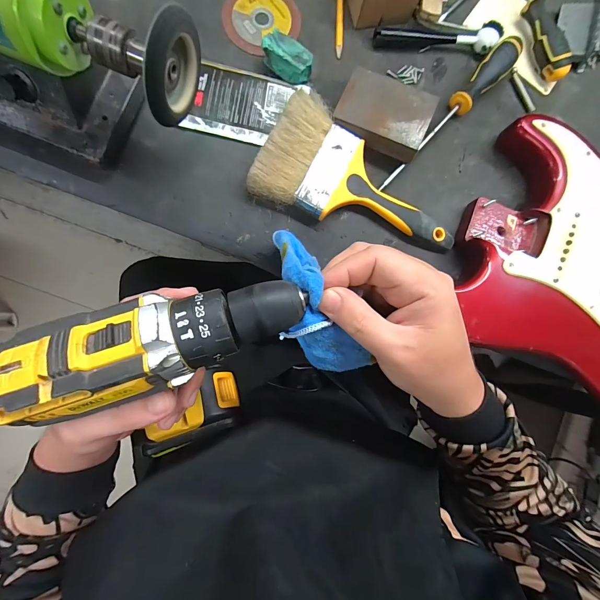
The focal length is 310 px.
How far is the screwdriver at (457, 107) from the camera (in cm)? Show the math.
Edges: (513, 37), (382, 188)
Real size across the line of sight ~ 23.2 cm
Apparent size = sqrt((513 - 382)**2 + (188 - 37)**2) = 200 px
Depth = focal length * real size / apparent size = 310 * 23.2 / 200 = 36.0 cm
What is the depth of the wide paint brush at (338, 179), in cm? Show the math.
Edges: (261, 146), (453, 243)
Real size across the line of sight ~ 23.7 cm
Apparent size = sqrt((453 - 261)**2 + (243 - 146)**2) = 215 px
Depth = focal length * real size / apparent size = 310 * 23.7 / 215 = 34.2 cm
